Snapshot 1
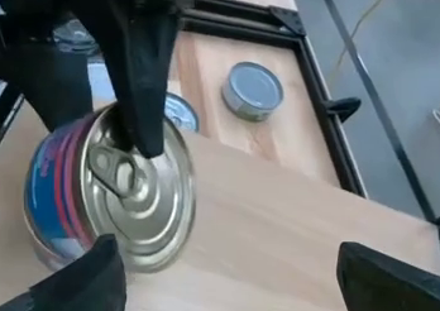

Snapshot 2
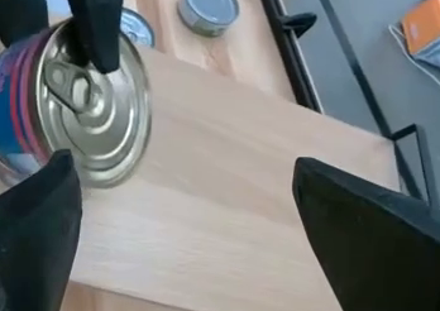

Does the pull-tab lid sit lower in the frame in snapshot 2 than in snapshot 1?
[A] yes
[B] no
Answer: [B]
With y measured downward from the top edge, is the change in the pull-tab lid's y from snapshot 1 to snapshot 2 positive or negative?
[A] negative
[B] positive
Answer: [A]
